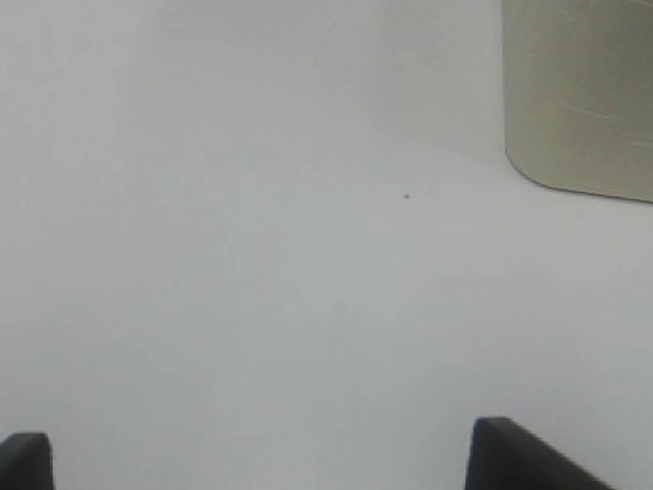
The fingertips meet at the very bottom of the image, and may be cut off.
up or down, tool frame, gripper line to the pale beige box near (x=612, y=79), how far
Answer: About 3.8 centimeters up.
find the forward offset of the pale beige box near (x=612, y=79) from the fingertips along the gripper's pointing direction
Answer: About 27.7 centimeters, forward only.
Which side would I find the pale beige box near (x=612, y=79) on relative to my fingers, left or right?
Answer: Right, as far as I can tell.
